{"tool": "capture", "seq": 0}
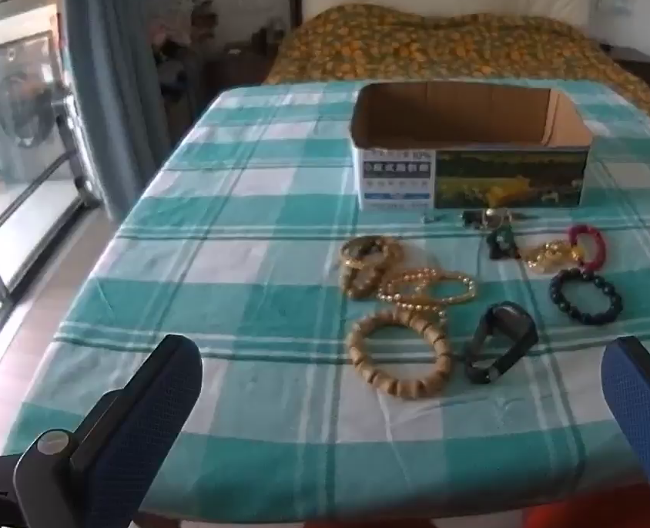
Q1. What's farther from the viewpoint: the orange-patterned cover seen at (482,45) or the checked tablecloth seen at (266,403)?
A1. The orange-patterned cover is more distant.

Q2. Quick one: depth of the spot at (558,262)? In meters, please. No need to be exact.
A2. About 0.5 m from the camera.

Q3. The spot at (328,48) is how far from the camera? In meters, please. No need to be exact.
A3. 2.2 m or so.

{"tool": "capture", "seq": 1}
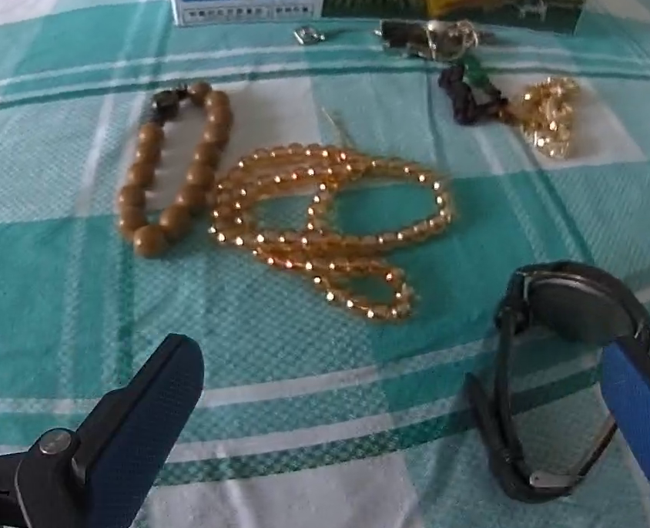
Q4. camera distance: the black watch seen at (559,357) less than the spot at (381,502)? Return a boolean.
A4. false

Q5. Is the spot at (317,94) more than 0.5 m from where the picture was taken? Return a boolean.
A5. false

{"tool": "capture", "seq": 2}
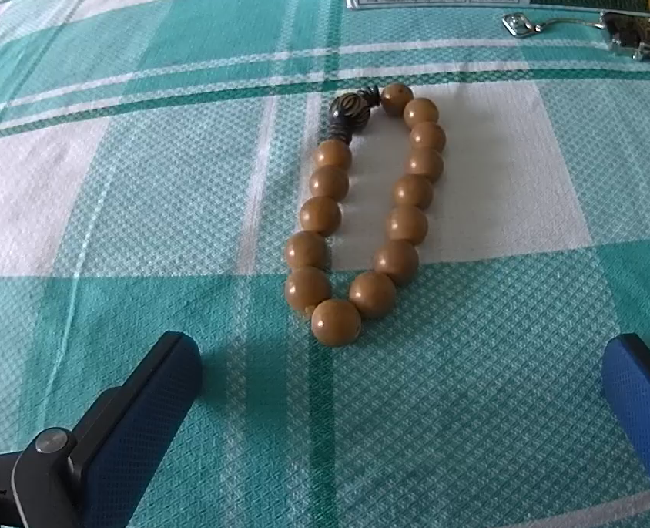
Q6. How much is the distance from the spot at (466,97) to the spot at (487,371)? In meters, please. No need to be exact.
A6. It comes to 0.1 m.

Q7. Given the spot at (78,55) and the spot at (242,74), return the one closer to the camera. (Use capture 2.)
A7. The closer one is the spot at (242,74).

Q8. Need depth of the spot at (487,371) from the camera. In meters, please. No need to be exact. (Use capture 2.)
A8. About 0.1 m from the camera.

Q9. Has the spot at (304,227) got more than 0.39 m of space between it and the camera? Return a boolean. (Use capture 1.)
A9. false

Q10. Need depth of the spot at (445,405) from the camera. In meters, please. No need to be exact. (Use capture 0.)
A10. I'd estimate 0.3 m.

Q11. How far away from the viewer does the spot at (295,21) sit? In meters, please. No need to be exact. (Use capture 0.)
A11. It's roughly 2.5 m from the lens.

